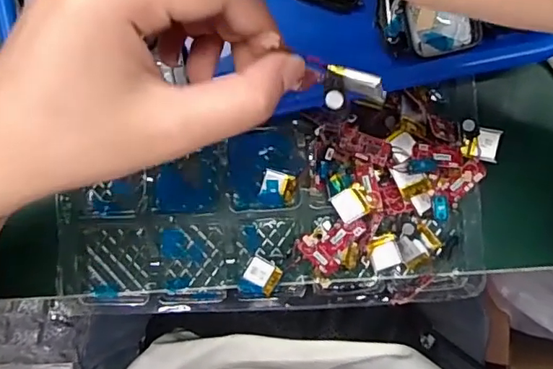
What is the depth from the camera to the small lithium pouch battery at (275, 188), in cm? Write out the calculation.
Opposite edges: (271, 169), (271, 208)
Actual span across the line of sight ≈ 2.5 cm
Apparent span = 208 − 169 = 39 px
Focal length ≈ 540 px
Distance = focal length × actual span / apparent span = 540 × 2.5 / 39 = 34.6 cm
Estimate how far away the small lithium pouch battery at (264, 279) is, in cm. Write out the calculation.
Opposite edges: (265, 259), (246, 293)
Actual span across the line of sight ≈ 2.5 cm
Apparent span = √((265 − 246)² + (293 − 259)²) = 39 px
Distance = focal length × actual span / apparent span = 540 × 2.5 / 39 = 34.6 cm
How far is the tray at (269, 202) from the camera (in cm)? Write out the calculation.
Opposite edges: (54, 202), (485, 177)
Actual span across the line of sight ≈ 26.7 cm
Apparent span = √((485 − 54)² + (202 − 177)²) = 432 px
Distance = focal length × actual span / apparent span = 540 × 26.7 / 432 = 33.4 cm
